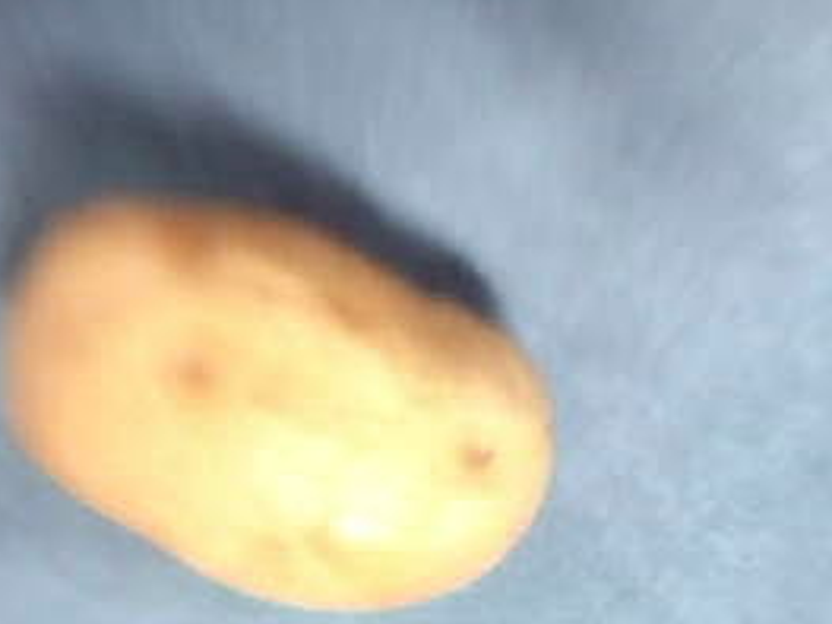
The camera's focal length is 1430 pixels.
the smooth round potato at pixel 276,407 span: 93 mm
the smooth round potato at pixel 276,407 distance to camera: 220 mm
